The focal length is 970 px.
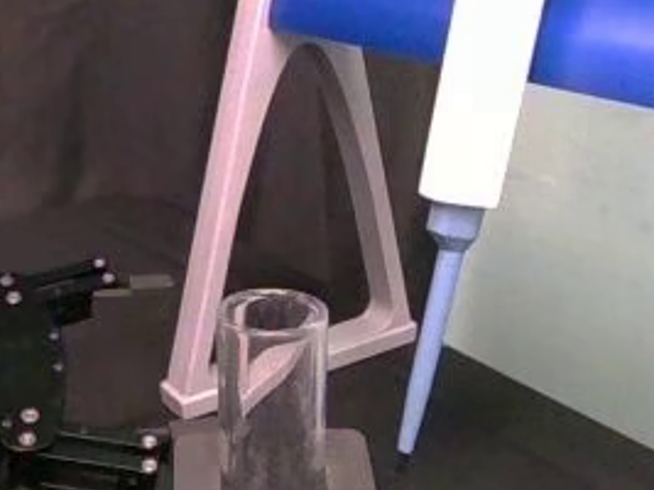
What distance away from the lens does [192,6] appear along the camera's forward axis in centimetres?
83.4

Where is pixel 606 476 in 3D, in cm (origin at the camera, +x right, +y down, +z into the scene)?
(13.5, 11.2, 50.8)

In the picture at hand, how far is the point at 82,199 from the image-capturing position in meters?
0.854

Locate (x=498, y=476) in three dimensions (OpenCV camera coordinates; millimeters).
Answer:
(83, 113, 505)

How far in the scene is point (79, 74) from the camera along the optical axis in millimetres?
808

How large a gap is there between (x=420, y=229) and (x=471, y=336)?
147 mm

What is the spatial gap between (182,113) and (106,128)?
72mm

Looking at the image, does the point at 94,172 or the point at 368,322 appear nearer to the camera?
the point at 368,322

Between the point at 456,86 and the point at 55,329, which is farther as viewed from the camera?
the point at 55,329

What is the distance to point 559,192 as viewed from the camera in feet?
2.956

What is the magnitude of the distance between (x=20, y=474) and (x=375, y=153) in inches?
11.53

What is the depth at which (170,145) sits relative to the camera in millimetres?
881

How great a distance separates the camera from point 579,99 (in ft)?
2.812

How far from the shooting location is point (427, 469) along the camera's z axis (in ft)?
1.670

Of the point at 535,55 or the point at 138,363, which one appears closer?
the point at 535,55

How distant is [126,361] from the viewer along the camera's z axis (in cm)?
58.4

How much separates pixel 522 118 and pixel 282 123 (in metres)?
0.220

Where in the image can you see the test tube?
(273, 383)
